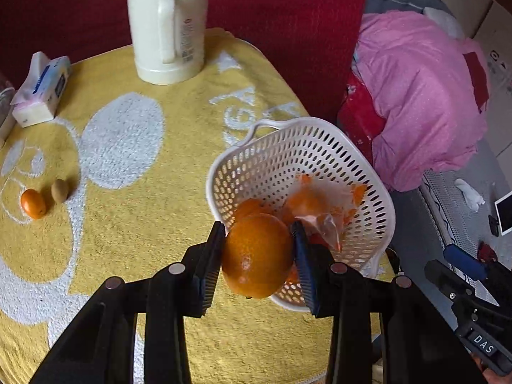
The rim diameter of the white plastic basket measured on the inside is 6.8 inches.
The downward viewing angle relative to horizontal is 65 degrees.
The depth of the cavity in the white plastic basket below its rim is 2.8 inches.
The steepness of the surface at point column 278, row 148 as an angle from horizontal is 72 degrees.
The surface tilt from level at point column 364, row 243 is 73 degrees.
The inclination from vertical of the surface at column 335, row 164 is 15 degrees.
